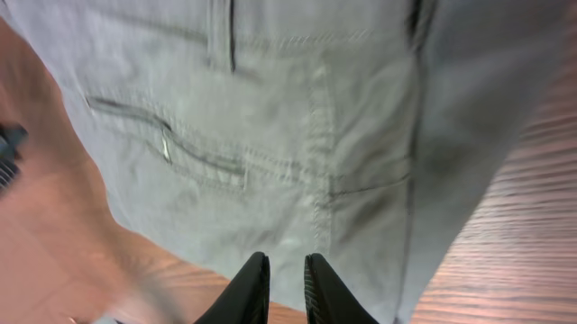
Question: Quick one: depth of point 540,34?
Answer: around 9.8 centimetres

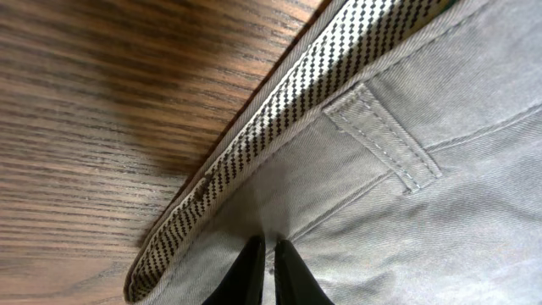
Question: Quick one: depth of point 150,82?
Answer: around 6.5 centimetres

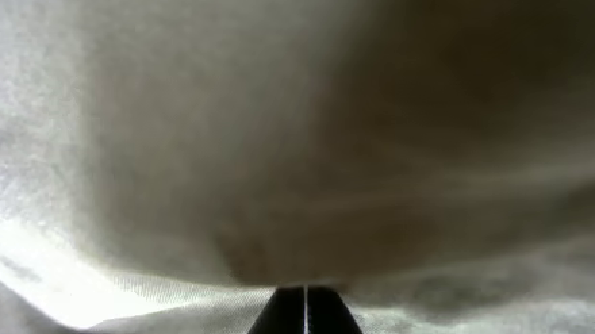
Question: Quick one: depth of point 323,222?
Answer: around 8.5 centimetres

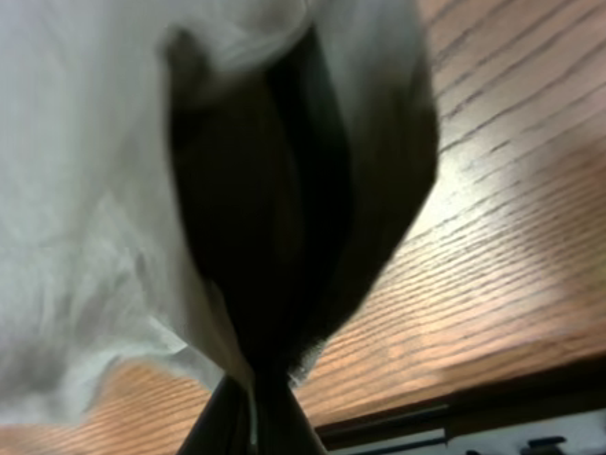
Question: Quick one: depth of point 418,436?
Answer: around 25.3 centimetres

